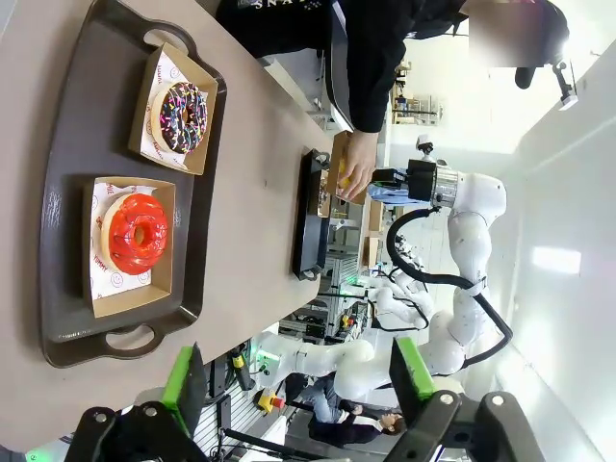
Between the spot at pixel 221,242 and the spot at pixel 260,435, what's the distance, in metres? The spot at pixel 221,242 and the spot at pixel 260,435 sit about 0.940 metres from each other.
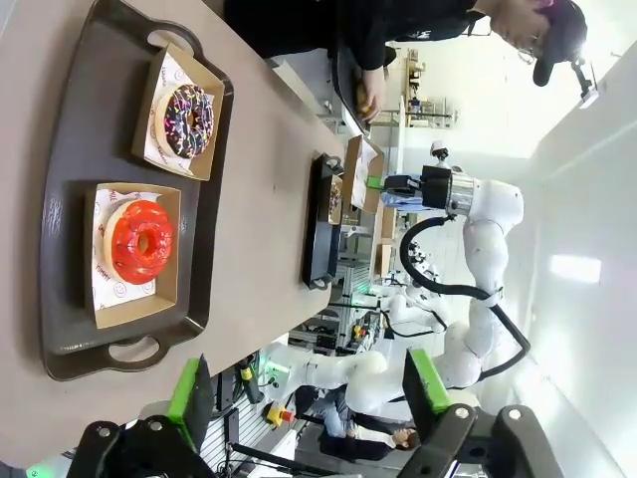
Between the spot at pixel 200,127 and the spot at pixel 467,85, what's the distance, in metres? The spot at pixel 200,127 and the spot at pixel 467,85 sit about 5.040 metres from each other.
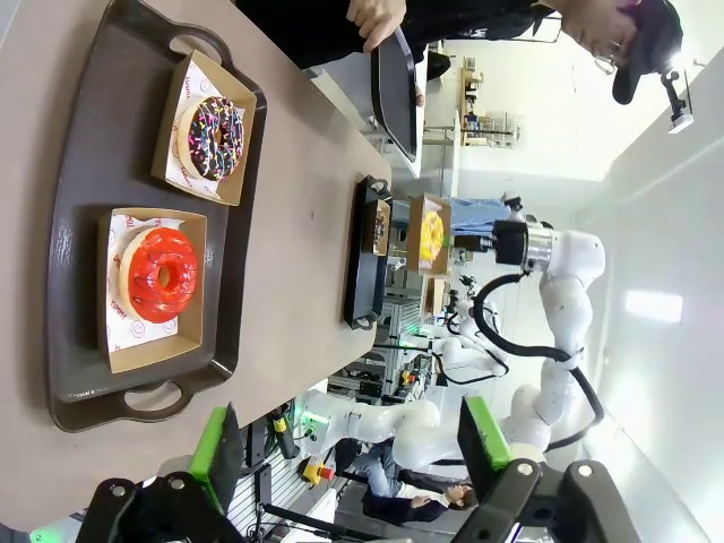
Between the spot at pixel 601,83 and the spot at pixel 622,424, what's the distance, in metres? The spot at pixel 601,83 and the spot at pixel 622,424 sit about 3.883 metres from each other.
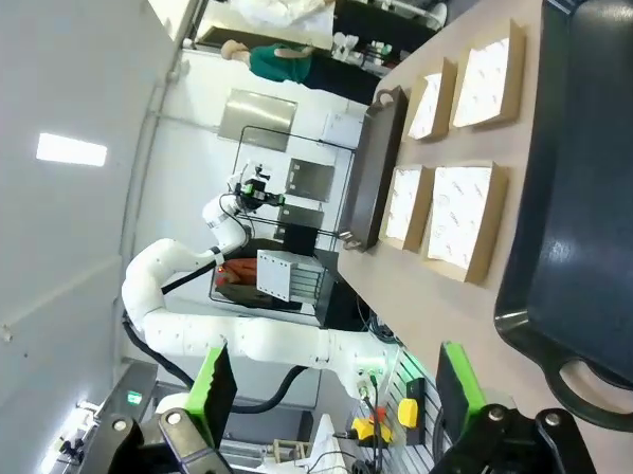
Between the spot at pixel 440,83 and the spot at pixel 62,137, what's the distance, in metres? The spot at pixel 440,83 and the spot at pixel 62,137 sit about 2.721 metres from each other.
